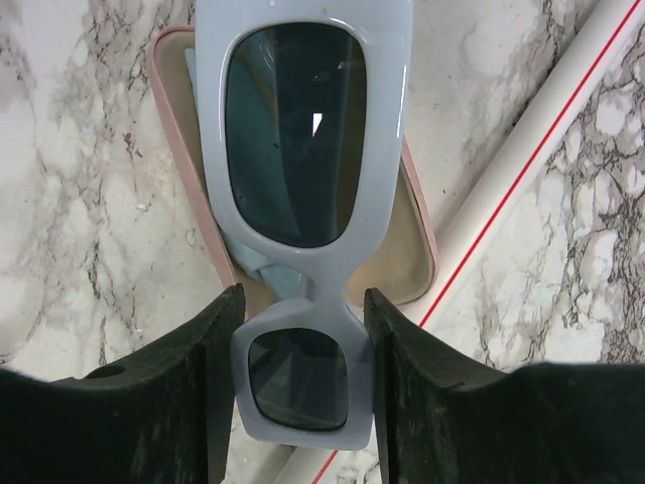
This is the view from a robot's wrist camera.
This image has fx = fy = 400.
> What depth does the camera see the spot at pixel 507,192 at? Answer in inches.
8.3
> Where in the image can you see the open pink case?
415,252
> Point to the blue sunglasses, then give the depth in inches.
302,141, 3.5 inches
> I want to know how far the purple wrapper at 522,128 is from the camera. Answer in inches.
no purple wrapper in view
